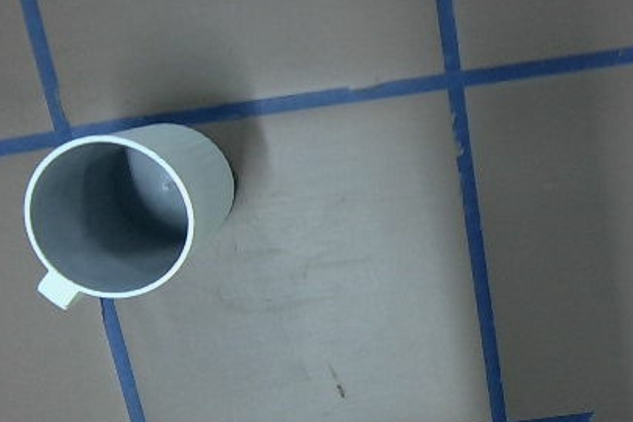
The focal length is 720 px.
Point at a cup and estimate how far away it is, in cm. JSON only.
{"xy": [120, 206], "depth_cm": 45.1}
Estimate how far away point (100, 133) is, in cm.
44.3
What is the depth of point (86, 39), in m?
0.429
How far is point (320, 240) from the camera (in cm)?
46.0
